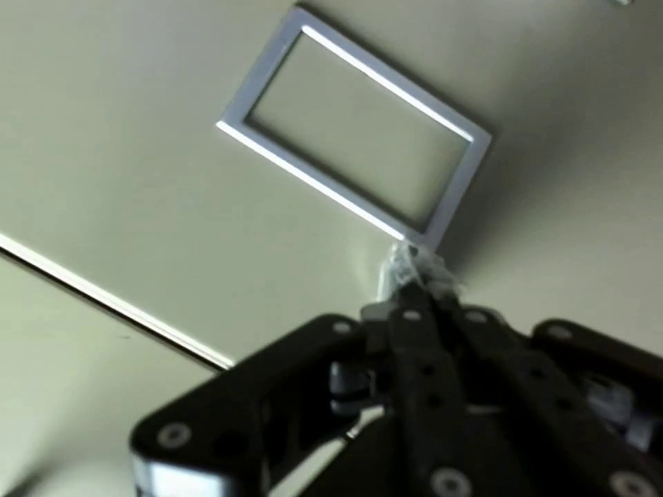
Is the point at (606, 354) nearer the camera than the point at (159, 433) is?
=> no
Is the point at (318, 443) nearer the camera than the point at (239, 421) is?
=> no
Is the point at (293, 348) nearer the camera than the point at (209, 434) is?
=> no
